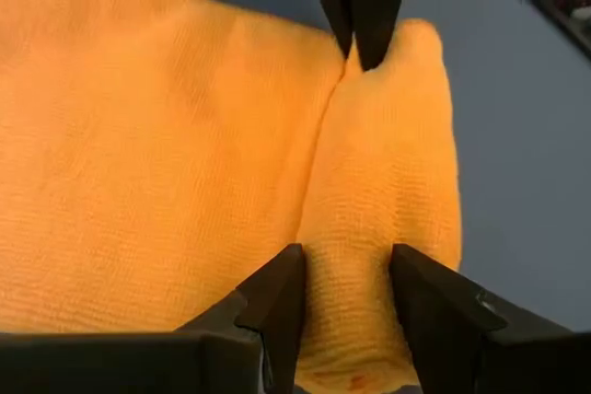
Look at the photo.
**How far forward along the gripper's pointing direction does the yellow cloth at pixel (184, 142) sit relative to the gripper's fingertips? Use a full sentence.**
The remaining forward travel before the fingers are even with the yellow cloth at pixel (184, 142) is 45 millimetres.

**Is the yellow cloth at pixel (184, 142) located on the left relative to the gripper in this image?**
Yep.

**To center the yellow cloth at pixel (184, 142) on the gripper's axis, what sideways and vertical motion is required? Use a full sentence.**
In the gripper's frame, pointing the fingers straight at the yellow cloth at pixel (184, 142) calls for a shift of 63 millimetres left and 28 millimetres up.

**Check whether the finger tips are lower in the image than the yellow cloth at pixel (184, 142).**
Yep.

